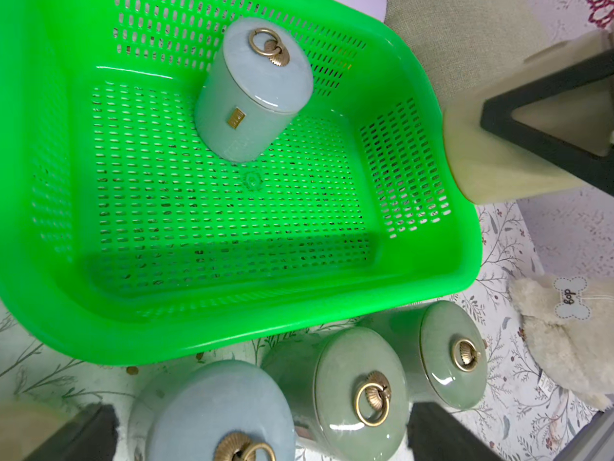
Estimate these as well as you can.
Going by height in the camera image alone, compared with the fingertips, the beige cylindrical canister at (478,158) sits higher.
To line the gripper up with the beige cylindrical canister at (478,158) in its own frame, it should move 132 mm to the right and 35 mm up.
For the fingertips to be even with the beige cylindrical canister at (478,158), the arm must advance 143 mm.
